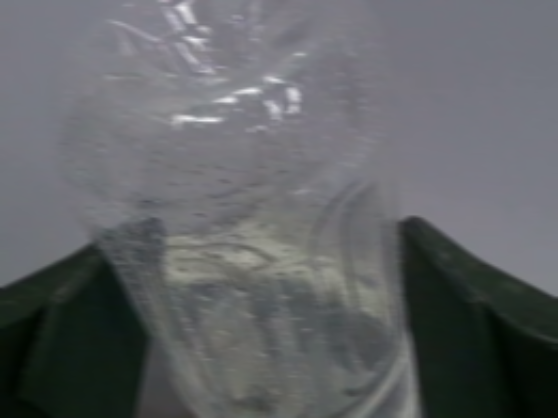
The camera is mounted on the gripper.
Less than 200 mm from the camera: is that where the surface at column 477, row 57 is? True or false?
False.
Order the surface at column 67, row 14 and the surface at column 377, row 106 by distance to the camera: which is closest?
The surface at column 67, row 14.
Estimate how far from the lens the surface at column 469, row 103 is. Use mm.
463 mm.
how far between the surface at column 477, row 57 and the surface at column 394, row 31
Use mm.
77 mm.
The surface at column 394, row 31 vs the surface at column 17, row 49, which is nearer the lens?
The surface at column 17, row 49.
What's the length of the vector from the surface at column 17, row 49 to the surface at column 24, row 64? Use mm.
12 mm.
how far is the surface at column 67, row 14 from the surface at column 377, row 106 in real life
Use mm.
228 mm.
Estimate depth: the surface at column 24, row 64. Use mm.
334 mm.
